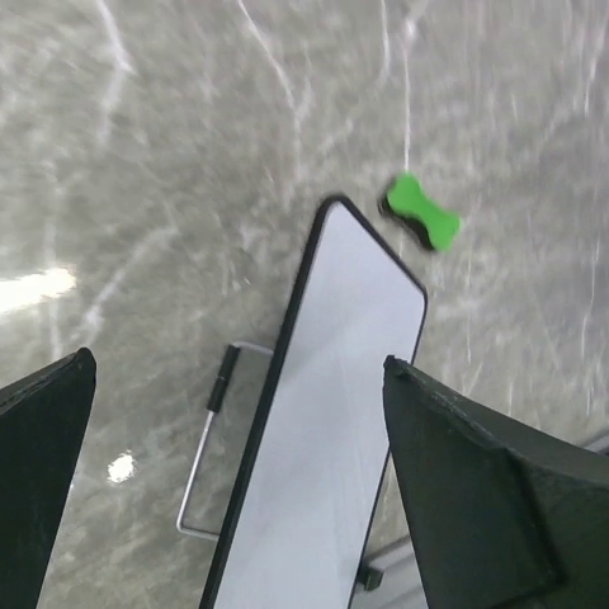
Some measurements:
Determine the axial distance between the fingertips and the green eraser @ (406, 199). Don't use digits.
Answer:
two hundred sixty millimetres
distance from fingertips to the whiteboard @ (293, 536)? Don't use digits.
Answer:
one hundred eighty-five millimetres
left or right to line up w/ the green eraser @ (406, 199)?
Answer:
right
